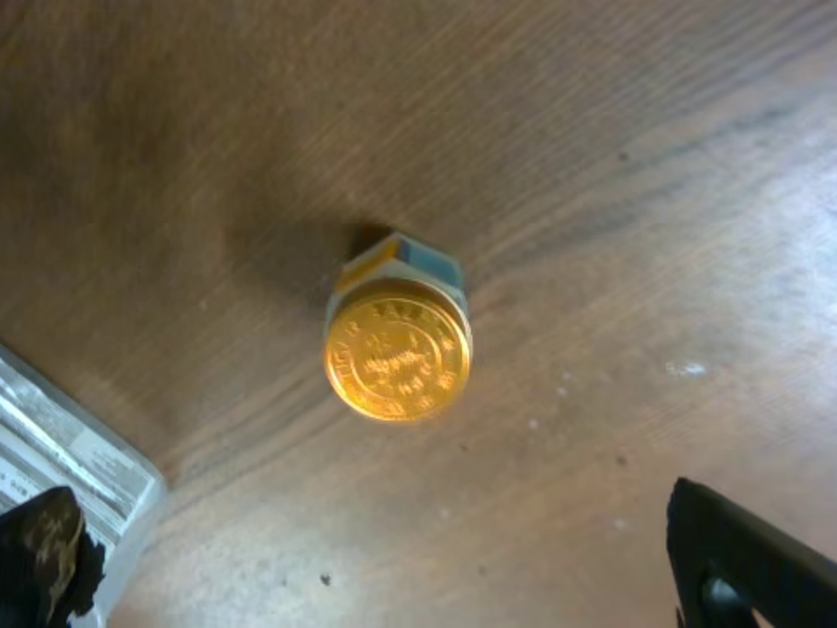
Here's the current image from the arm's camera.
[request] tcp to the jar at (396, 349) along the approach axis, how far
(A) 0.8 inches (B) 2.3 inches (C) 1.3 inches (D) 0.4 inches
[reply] B
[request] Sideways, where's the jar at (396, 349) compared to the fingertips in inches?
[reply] Right 0.4 inches
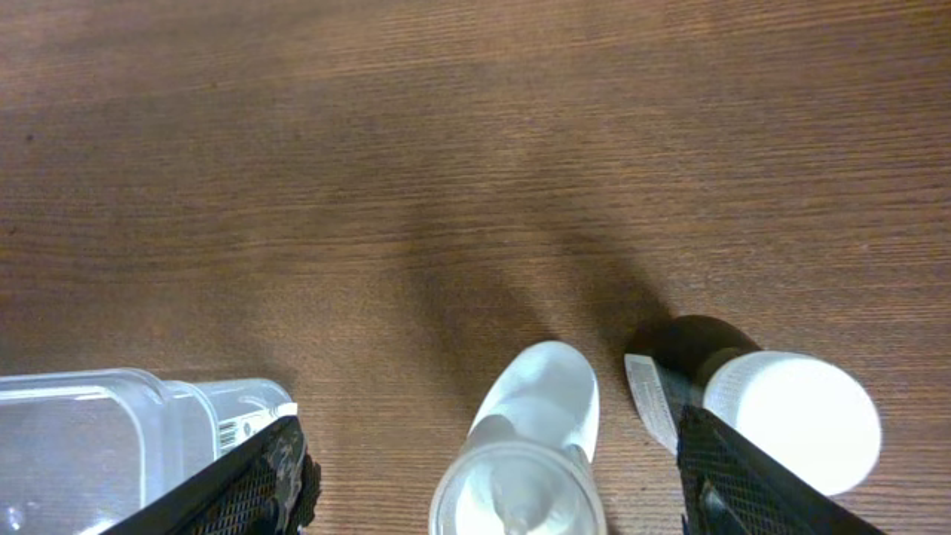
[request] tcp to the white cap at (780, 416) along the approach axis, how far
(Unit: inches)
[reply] 0.4 inches
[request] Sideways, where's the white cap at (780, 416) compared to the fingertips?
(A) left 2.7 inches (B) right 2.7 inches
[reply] B
